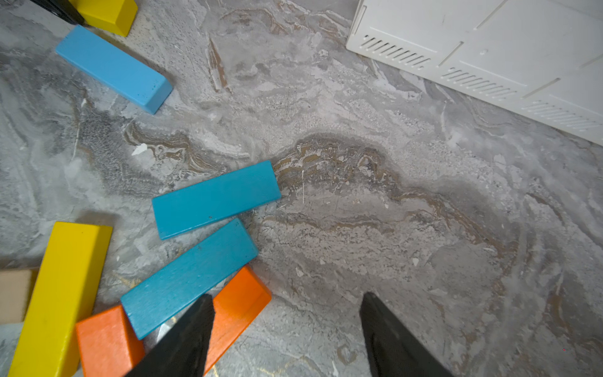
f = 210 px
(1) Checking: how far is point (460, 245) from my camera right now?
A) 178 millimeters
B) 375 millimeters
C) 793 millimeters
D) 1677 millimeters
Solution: A
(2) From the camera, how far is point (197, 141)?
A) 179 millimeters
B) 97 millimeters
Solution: A
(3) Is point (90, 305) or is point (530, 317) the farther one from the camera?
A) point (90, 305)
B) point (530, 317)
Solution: B
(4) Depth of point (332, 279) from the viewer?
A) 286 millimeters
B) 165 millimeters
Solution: B
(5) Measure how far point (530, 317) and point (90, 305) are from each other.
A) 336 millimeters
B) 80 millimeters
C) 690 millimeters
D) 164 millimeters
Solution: A
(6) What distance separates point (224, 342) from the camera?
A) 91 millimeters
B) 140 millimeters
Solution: B
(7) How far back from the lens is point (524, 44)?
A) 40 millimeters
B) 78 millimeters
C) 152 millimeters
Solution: C
